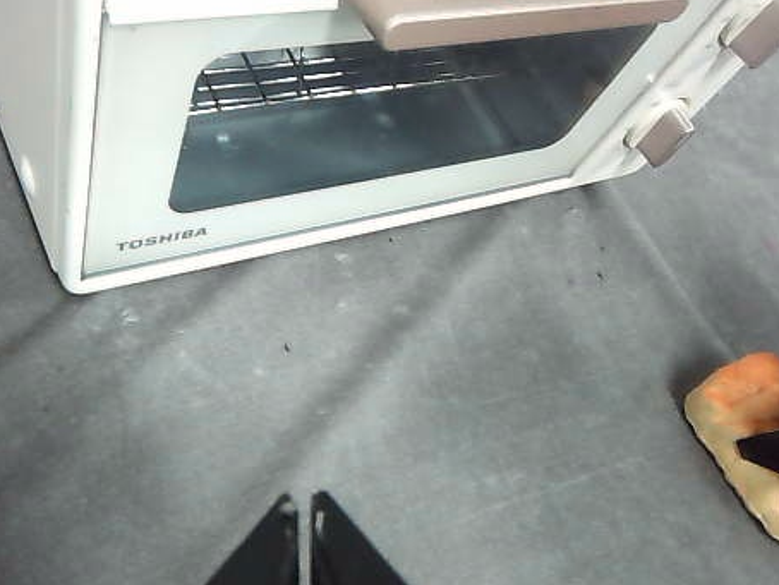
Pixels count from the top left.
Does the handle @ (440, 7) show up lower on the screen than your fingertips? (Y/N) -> N
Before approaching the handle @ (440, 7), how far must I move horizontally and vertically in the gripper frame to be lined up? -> 0.041m right; 0.080m up
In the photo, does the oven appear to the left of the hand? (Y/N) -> Y
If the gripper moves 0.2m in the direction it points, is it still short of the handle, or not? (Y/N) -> N
